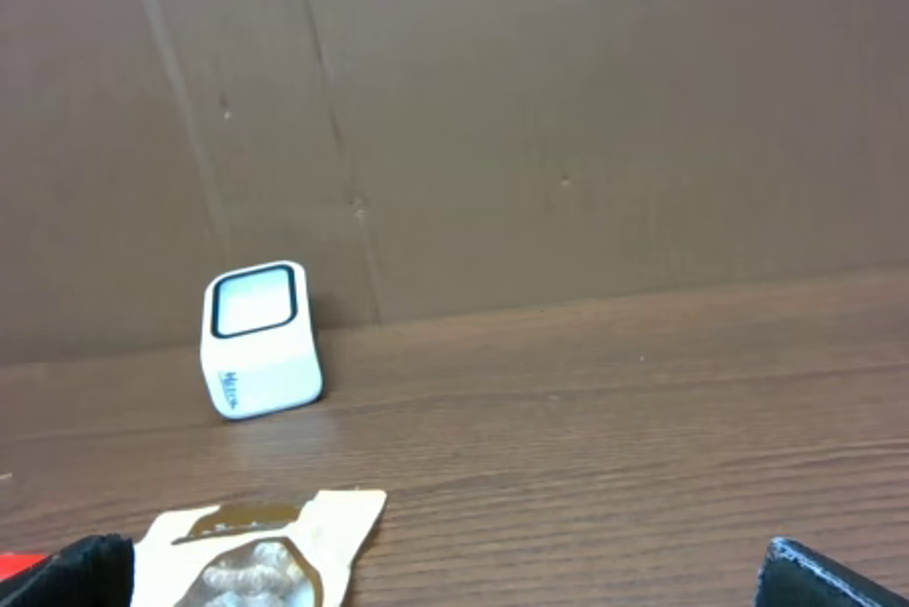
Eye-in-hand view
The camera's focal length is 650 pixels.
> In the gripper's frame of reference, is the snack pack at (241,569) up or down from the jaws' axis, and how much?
17.9 cm down
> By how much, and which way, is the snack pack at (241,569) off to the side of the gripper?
10.4 cm to the left
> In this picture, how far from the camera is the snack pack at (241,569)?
around 33.6 cm
